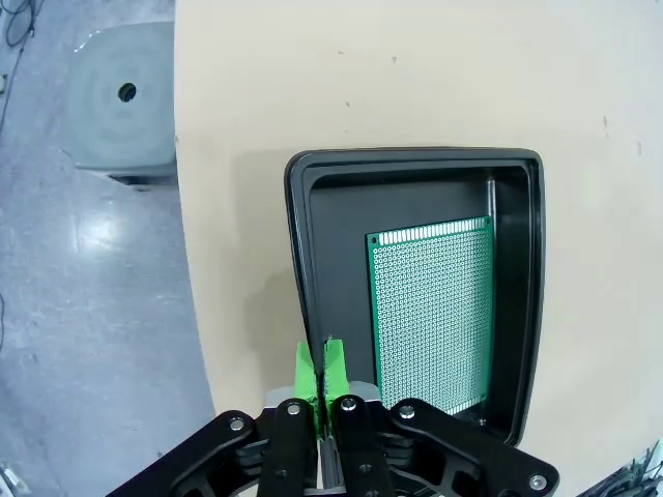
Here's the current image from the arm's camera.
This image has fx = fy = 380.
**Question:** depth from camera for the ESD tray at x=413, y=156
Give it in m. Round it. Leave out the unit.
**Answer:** 0.15

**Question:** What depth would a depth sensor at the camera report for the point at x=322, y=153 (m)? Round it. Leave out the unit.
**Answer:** 0.13

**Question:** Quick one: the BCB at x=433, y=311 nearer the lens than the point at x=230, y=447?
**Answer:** No.

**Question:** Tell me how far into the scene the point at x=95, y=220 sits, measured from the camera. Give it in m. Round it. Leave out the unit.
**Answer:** 0.96

